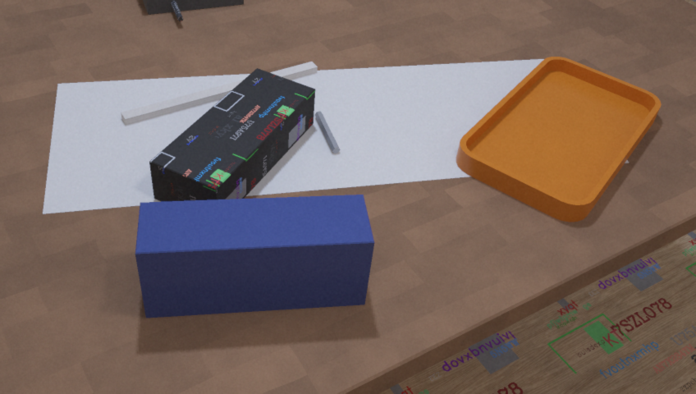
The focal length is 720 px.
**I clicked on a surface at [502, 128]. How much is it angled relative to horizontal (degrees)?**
0°

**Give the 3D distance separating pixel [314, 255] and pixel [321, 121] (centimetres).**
24.4cm

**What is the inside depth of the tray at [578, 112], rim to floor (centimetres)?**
1.6cm

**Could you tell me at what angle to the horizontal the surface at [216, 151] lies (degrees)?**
0°

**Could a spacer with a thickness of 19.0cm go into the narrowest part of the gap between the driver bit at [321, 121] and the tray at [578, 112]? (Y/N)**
N

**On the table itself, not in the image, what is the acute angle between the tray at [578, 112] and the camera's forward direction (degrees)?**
32°

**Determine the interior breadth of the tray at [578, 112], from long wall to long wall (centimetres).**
12.8cm

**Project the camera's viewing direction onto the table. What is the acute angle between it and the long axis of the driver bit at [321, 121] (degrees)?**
23°

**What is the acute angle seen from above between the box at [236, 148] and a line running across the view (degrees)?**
64°

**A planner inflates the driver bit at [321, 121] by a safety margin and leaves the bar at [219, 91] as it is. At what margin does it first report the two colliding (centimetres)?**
7.2cm

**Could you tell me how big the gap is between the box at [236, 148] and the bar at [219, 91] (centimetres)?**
2.4cm

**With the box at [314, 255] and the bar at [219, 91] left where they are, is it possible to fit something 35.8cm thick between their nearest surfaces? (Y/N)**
N

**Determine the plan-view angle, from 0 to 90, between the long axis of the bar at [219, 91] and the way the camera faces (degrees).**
53°

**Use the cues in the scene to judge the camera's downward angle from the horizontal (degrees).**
42°

